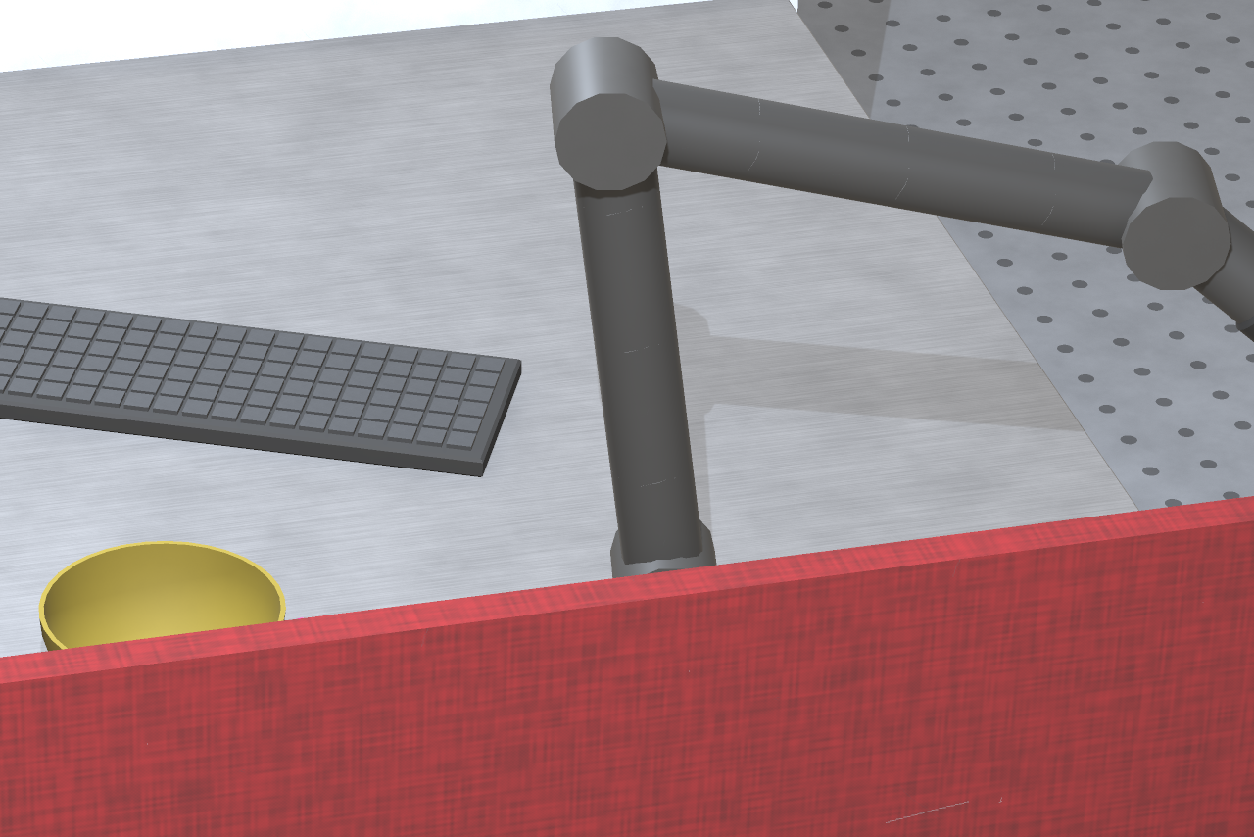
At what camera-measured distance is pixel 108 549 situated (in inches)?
126.91

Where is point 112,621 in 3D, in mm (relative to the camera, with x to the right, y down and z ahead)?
(-305, 121, 3230)

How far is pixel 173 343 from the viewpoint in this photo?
3.53 meters

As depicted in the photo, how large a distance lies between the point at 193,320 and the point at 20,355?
4.78 inches

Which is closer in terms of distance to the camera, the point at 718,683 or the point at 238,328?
the point at 718,683

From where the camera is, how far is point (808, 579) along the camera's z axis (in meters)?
2.42

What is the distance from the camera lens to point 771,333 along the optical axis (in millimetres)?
3598

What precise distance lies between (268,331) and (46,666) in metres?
1.21

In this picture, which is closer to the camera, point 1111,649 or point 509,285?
point 1111,649

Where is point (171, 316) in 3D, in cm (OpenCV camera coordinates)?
(-30.0, -6.7, 359.0)

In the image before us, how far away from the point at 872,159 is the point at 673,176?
2.629ft

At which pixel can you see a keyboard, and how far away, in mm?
(252, 387), 3488 mm

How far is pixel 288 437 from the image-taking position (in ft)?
11.29

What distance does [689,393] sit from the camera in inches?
138.92

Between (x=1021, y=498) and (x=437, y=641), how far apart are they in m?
1.10

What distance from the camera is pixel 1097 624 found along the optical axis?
2.48 m

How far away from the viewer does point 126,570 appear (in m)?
3.23

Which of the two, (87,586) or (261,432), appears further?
(261,432)
